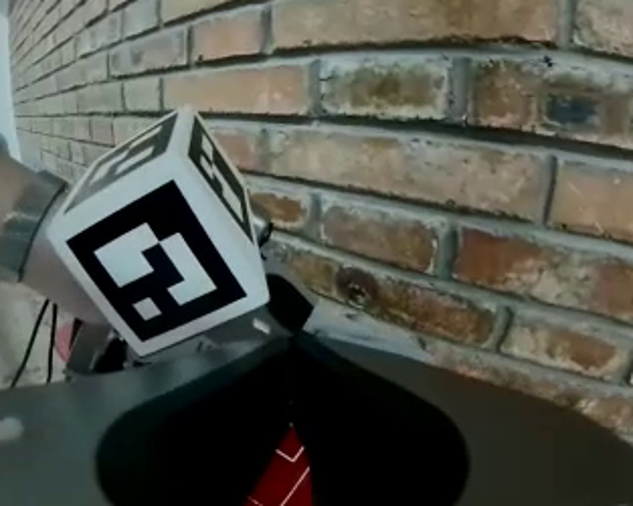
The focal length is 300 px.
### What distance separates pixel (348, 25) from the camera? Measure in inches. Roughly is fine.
That's 8 in.

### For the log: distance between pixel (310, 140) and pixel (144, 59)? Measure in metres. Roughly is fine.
That's roughly 0.30 m.

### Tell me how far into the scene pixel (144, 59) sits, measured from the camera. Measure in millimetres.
Close to 337 mm.

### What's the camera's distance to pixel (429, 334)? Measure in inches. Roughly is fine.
It's about 11 in away.

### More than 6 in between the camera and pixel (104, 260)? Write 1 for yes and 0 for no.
0

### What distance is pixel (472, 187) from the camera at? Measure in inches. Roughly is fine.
Pixel (472, 187) sits about 8 in away.

